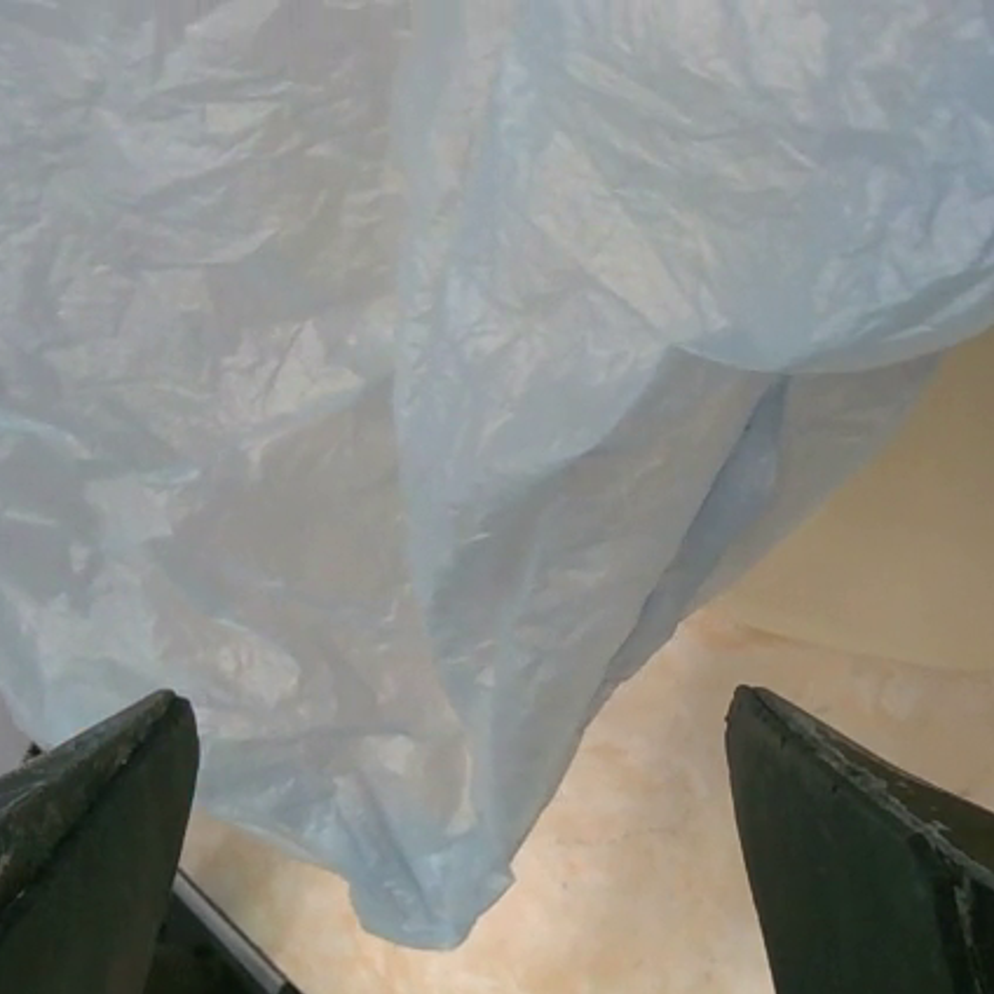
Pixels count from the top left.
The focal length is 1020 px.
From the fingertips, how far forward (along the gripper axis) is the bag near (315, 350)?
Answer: 8.7 centimeters
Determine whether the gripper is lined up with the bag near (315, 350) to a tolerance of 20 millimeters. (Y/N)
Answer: N
